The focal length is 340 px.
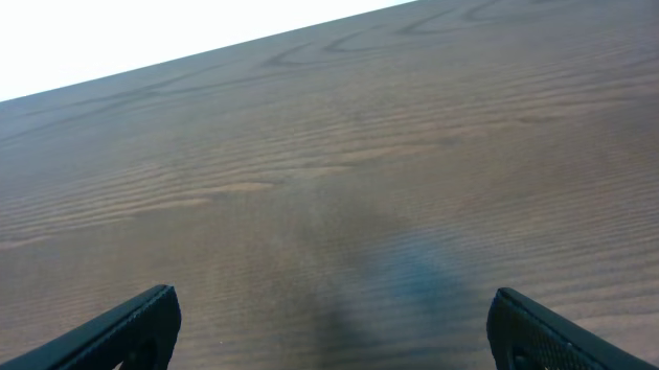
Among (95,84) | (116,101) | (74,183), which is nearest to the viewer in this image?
(74,183)

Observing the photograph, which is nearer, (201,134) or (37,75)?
(201,134)

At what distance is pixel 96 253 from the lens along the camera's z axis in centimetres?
30.0

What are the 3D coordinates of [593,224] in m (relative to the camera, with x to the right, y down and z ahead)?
(0.185, 0.027, 0.234)

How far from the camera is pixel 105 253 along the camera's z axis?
298 millimetres

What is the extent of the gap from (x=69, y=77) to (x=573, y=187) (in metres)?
0.73

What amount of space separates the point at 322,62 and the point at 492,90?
8.79 inches

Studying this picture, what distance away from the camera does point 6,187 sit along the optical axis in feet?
1.30

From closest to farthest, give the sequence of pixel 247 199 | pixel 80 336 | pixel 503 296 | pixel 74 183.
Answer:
pixel 80 336, pixel 503 296, pixel 247 199, pixel 74 183

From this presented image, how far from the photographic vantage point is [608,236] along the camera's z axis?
8.93 inches

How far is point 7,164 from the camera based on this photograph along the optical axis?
0.43m

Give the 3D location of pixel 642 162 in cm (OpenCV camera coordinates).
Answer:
(24.5, -1.8, 26.2)

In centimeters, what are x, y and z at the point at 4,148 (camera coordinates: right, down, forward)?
(-44.5, -5.0, 46.2)

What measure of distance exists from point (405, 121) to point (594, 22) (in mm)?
291

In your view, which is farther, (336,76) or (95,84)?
(95,84)

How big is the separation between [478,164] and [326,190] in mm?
133

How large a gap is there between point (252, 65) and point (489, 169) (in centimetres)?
36.5

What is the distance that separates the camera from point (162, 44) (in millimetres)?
560

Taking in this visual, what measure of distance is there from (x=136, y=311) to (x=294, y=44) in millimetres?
510

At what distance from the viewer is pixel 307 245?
267 mm

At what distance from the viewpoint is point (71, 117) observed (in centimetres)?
49.0

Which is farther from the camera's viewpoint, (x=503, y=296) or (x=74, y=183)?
(x=74, y=183)

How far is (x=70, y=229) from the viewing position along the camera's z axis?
0.33 m
